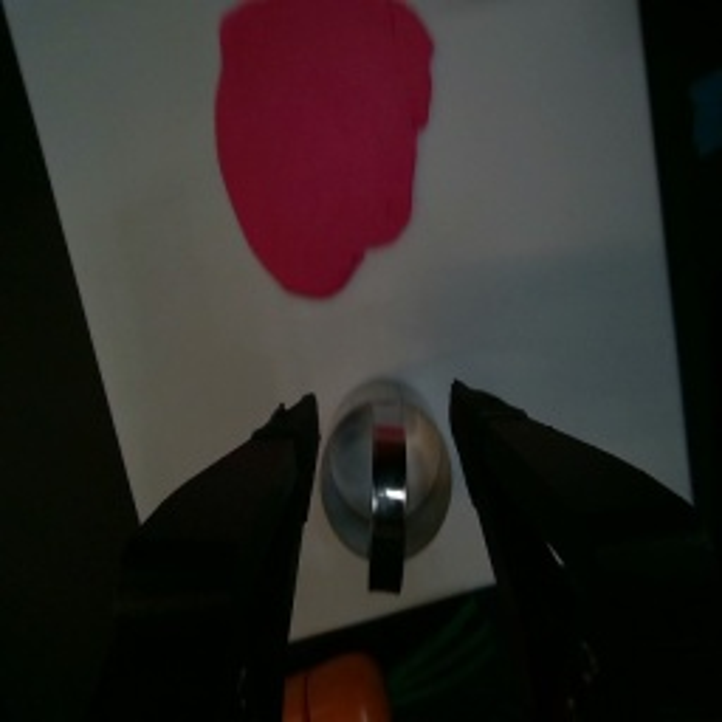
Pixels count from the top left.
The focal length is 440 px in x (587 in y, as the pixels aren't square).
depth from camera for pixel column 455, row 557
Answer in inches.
I'd estimate 8.5 in.
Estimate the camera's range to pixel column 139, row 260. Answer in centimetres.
I'd estimate 20.4 cm.
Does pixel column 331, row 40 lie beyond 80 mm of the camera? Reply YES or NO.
YES
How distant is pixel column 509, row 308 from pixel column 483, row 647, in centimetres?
I get 12.8 cm.
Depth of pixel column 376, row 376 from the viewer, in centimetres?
Roughly 20.5 cm from the viewpoint.
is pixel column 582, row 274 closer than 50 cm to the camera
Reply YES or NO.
YES
